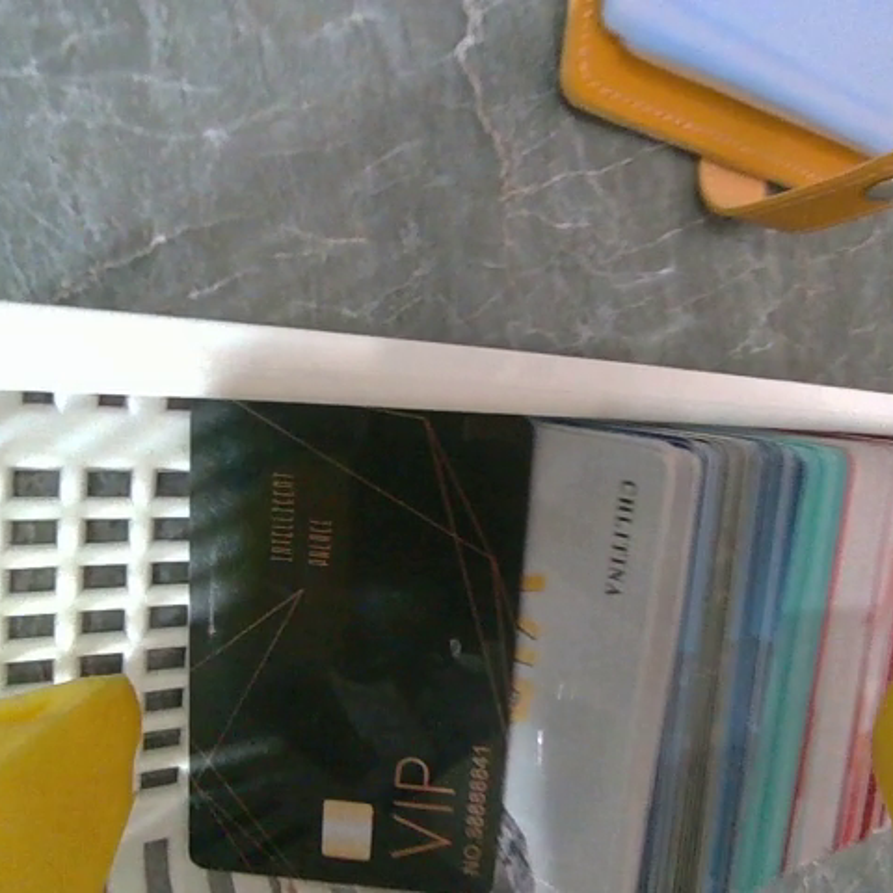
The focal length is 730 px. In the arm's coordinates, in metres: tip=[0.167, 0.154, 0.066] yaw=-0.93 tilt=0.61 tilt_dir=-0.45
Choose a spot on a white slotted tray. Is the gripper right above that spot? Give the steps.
White slotted tray: at (279, 361)
Spot straight below the gripper: (418, 632)
Error right in the picture ≈ -0.023 m
Error up in the picture ≈ 0.046 m
Picture right, in the arm's axes = (cos(yaw), sin(yaw)) = (cos(-0.93), sin(-0.93)) = (0.598, -0.802)
Picture up, in the arm's axes = (-sin(yaw), cos(yaw)) = (0.802, 0.598)
Move = error right × picture right + error up × picture up = -0.023 × (0.598, -0.802) + 0.046 × (0.802, 0.598) = (0.023, 0.046) m
New position = tip + move = (0.167, 0.154) + (0.023, 0.046) = (0.190, 0.200) m
Length of the move = √(0.023² + 0.046²) = 0.051 m
Lined up (within 0.02 m)? 0.051 ≥ 0.02, so no
